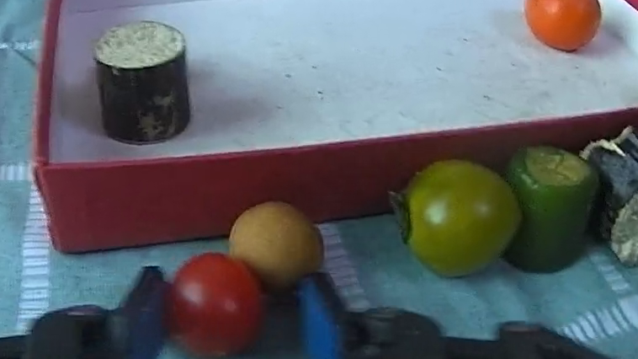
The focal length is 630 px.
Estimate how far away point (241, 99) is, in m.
0.259
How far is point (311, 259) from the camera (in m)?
0.169
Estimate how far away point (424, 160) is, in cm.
18.8
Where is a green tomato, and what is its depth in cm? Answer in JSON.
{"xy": [459, 212], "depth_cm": 16.9}
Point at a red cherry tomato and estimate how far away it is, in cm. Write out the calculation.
Location: (215, 304)
Endpoints: (215, 252), (215, 356)
Apparent span = 356 − 252 = 104 px
True span ≈ 2.6 cm
Distance from the camera = focal length × true span / apparent span = 630 × 2.6 / 104 = 15.8 cm
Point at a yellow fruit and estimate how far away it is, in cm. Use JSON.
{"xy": [272, 239], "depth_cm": 16.6}
